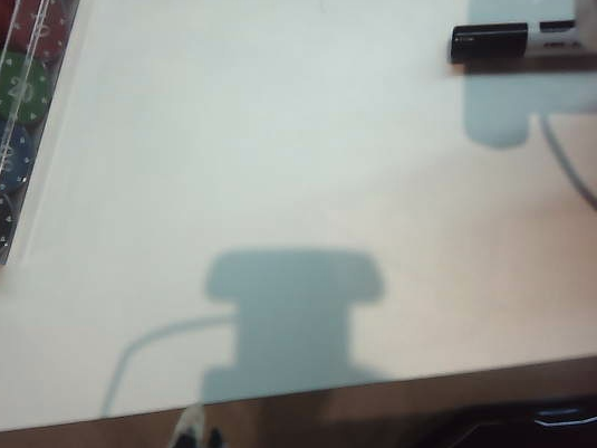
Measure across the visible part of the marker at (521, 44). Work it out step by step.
Real size ≈ 1.5 cm
Edge pixels: (520, 23), (522, 57)
Apparent size = √((522 - 520)² + (57 - 23)²) = 34 px
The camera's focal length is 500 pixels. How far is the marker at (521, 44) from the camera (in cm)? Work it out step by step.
Depth = focal length × real size / apparent size = 500 × 1.5 / 34 = 22.1 cm
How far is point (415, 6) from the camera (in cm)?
25.3
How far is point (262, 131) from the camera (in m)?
0.268
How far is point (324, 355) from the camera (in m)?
0.247
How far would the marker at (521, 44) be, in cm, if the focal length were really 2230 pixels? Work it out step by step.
Depth = focal length × real size / apparent size = 2230 × 1.5 / 34 = 98.4 cm
